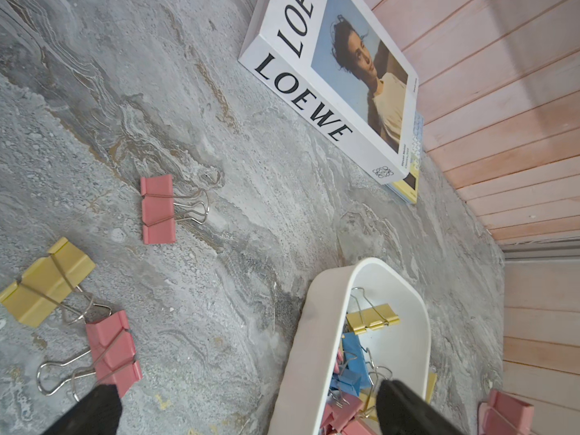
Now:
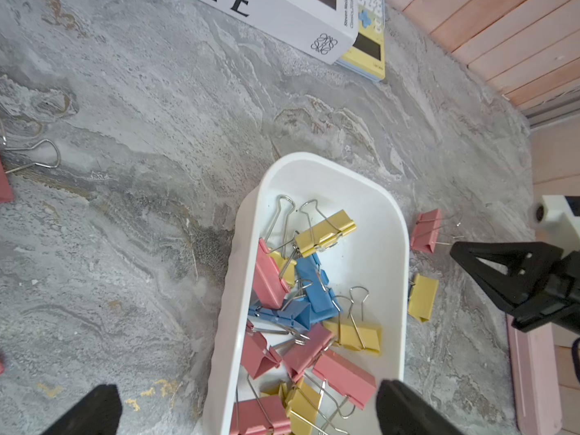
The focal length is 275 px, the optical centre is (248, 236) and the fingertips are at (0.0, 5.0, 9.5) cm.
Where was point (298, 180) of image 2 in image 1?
[368, 277]
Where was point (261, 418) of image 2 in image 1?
out of view
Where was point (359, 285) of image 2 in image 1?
[384, 366]
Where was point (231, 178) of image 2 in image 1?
[307, 257]
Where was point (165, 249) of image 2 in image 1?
[257, 303]
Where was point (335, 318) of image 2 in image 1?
[366, 391]
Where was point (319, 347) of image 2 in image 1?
[354, 413]
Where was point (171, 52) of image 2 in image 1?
[285, 155]
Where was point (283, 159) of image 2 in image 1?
[364, 260]
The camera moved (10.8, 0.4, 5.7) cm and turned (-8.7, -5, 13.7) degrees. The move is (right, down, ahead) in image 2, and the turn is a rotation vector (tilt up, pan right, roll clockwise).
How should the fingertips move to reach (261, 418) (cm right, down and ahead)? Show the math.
Same point in image 1: out of view, so can't triangulate
Depth by eye ≈ 19.4 cm
Right of the camera ≈ 0.9 cm
Down from the camera ≈ 12.1 cm
Offset = (right, down, depth) − fingertips = (0.9, 12.1, 19.4) − (0.0, 5.0, 9.5) = (0.9, 7.1, 9.9) cm
Between the fingers? no
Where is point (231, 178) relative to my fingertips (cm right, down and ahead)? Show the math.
Same point in image 1: (307, 257)
Lens distortion: small
Corrected for the turn = (307, 257) rotated by (8.7, 5, -13.7) degrees = (331, 198)
Parallax in x = 331 − 231 = 100 px
Pixels from centre = 331 − 248 = 83 px
Depth = (focal length × move right − pixels from centre × move ahead) ÷ parallax = (275 × 10.8 − 83 × 5.7) ÷ 100 = (2970 − 473.1) ÷ 100 = 2496.9 ÷ 100 = 25.0 cm
Right of the camera ≈ -1.5 cm
Down from the camera ≈ -4.9 cm
Offset = (right, down, depth) − fingertips = (-1.5, -4.9, 25.0) − (0.0, 5.0, 9.5) = (-1.5, -9.9, 15.5) cm
Between the fingers? no
